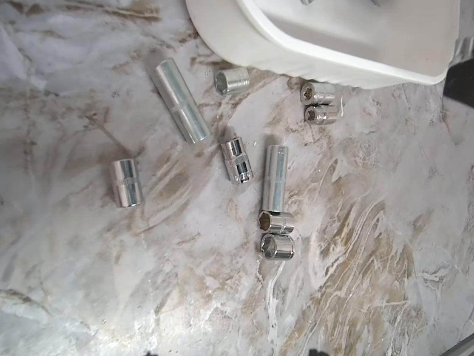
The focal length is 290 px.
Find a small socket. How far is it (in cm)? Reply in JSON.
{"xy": [273, 222], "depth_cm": 21.7}
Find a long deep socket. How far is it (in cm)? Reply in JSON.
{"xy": [166, 75], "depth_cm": 16.6}
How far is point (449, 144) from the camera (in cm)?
39.4
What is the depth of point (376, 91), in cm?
29.7
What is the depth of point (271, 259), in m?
0.221
